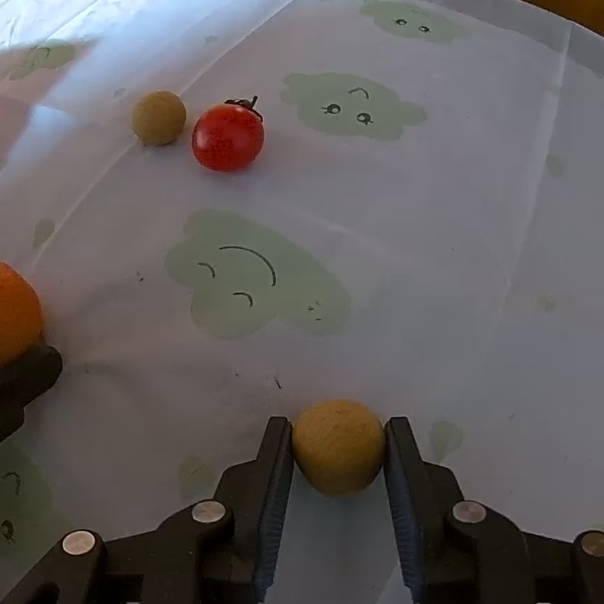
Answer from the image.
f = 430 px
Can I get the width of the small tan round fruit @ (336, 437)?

23 millimetres

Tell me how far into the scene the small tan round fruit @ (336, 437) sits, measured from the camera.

104 millimetres

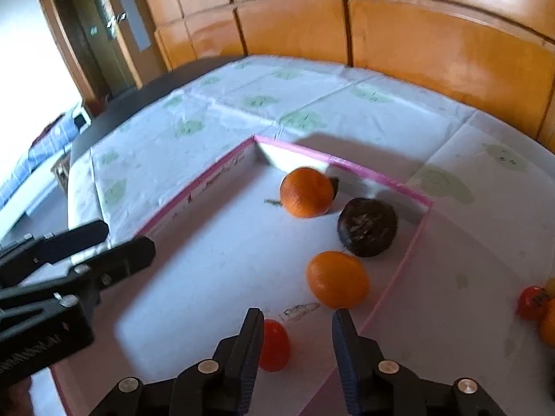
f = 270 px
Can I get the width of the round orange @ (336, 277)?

34 millimetres

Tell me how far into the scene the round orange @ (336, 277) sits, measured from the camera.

153 millimetres

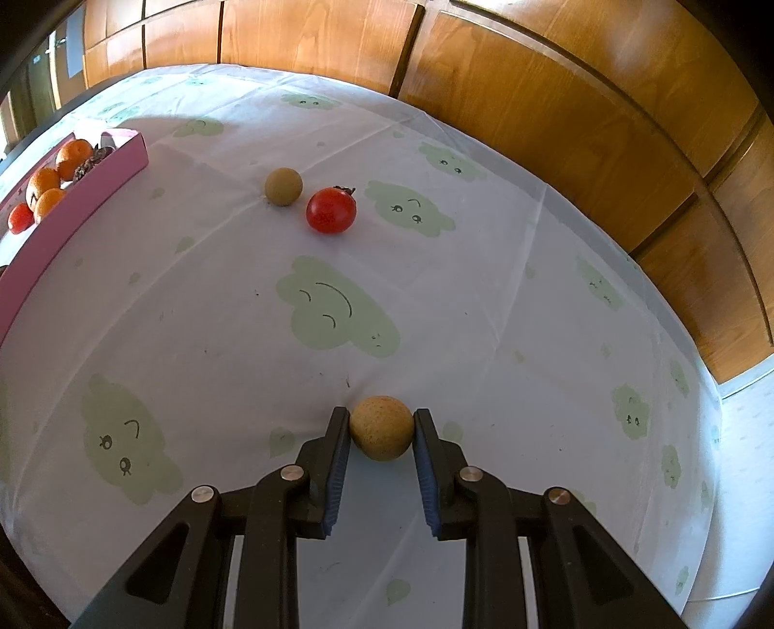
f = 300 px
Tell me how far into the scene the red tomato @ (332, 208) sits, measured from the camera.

149 millimetres

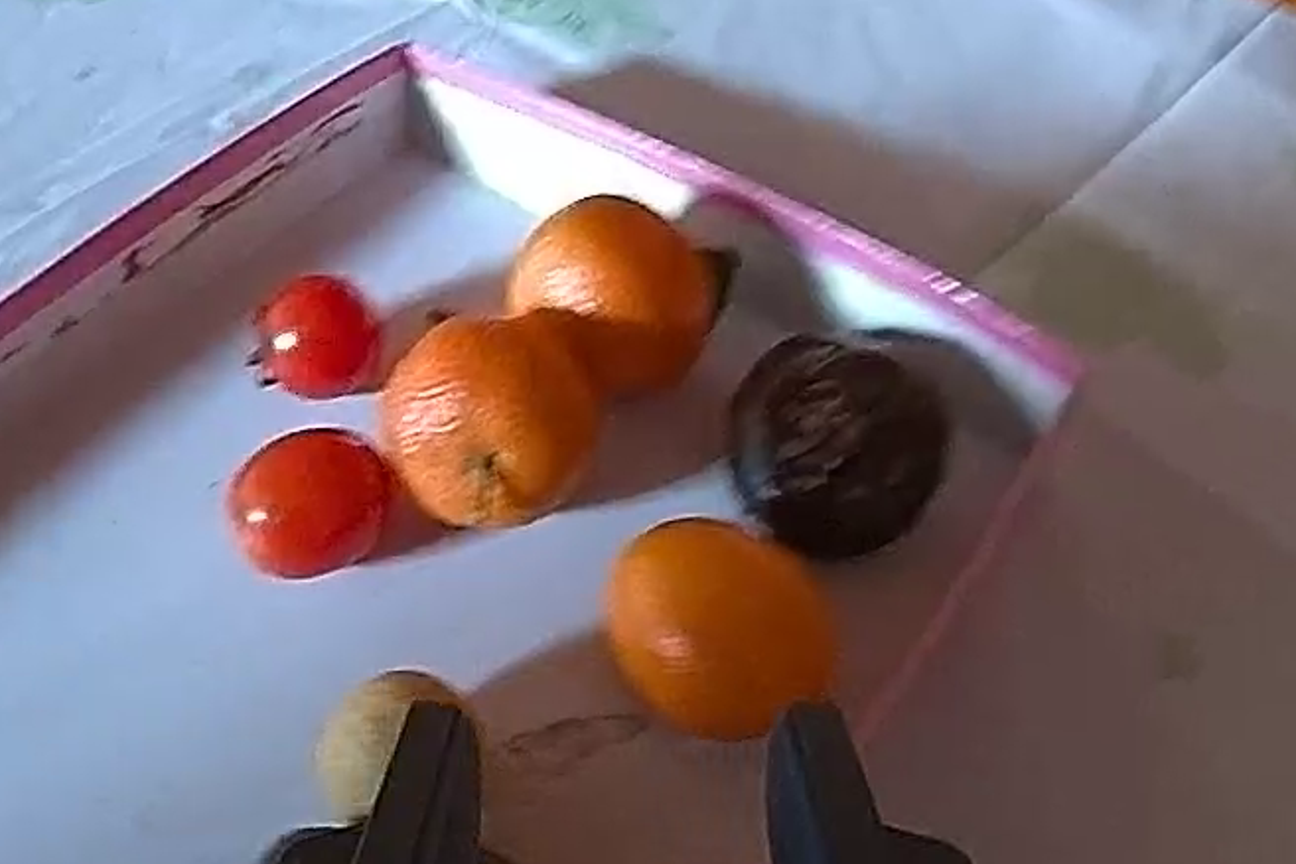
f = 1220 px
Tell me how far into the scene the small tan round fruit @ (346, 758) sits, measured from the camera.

180 millimetres

